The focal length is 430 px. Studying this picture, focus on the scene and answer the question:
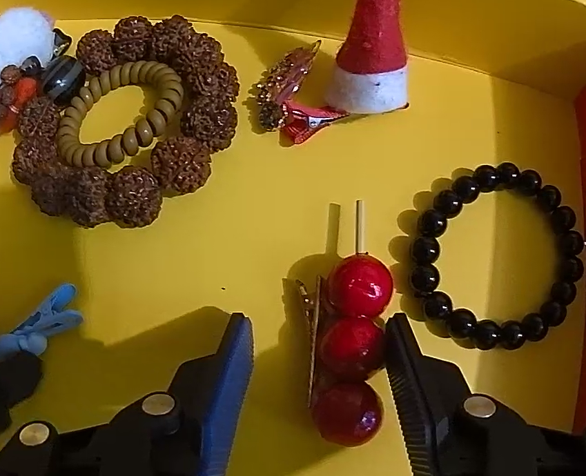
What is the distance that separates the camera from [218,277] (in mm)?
137

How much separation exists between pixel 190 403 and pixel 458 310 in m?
0.09

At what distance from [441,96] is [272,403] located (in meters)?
0.13

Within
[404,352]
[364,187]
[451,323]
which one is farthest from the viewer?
[364,187]

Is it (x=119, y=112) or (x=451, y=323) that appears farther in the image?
(x=119, y=112)

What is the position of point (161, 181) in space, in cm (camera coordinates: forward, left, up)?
(13.2, 4.2, 1.8)

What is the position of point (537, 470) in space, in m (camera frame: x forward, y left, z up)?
(0.063, -0.046, -0.045)

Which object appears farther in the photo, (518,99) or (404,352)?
(518,99)

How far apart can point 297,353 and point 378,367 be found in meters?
0.03

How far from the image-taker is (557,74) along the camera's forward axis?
148mm

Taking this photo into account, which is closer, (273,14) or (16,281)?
(16,281)

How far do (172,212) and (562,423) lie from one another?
15.6cm

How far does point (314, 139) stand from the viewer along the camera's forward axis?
0.497 ft

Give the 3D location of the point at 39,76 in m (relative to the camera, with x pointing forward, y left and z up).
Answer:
(0.146, 0.106, 0.065)

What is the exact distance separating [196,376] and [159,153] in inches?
2.83

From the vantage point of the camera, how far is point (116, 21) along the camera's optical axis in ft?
0.59

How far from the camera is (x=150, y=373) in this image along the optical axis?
128 mm

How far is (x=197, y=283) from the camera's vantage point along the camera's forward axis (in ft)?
0.45

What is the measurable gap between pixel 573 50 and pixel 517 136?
0.05 m

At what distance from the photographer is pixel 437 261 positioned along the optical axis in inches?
5.36

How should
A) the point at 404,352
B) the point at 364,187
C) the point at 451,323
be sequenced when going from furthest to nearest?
the point at 364,187
the point at 451,323
the point at 404,352

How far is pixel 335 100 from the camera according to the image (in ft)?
0.47

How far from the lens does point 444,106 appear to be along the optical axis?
0.511 ft
